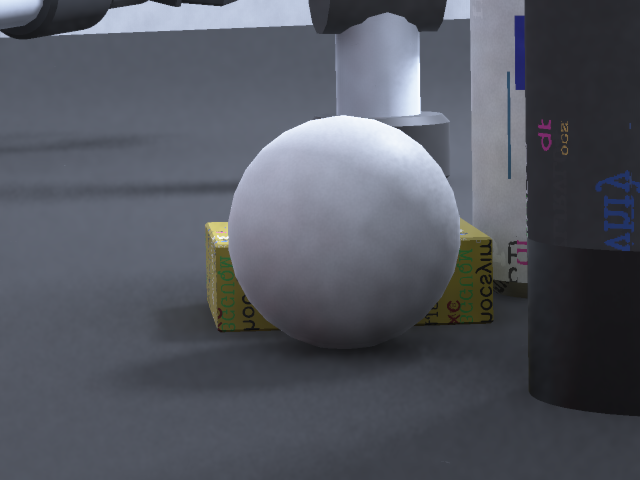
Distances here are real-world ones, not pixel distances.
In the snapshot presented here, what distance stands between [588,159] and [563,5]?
0.038 m

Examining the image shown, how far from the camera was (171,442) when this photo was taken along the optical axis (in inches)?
22.19

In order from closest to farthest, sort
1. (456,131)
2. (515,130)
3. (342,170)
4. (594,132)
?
1. (594,132)
2. (342,170)
3. (515,130)
4. (456,131)

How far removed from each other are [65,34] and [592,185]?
4087 mm

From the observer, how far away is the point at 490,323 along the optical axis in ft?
2.437

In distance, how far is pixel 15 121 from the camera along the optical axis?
184.5cm

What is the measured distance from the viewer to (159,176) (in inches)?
51.68

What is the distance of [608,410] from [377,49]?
2.121ft

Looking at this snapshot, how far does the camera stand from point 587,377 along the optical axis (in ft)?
1.940

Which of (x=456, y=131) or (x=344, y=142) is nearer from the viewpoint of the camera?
(x=344, y=142)

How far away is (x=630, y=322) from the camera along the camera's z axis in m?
0.583

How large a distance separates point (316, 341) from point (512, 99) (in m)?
0.141

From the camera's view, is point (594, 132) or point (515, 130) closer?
point (594, 132)

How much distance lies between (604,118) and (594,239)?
1.16 inches

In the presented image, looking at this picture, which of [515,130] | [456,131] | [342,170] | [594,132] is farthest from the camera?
[456,131]

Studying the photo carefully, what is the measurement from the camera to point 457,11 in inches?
212.63

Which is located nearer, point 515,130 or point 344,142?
point 344,142

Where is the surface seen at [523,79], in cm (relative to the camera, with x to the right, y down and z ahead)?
(6.6, -5.2, 78.3)

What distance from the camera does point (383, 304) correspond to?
0.671 metres

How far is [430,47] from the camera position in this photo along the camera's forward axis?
11.270 feet

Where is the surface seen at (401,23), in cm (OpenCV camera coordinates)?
(4.1, -10.9, 122.1)

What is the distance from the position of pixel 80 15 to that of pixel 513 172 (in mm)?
690

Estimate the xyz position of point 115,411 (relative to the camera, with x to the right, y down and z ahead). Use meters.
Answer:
(-0.051, 0.043, 0.605)
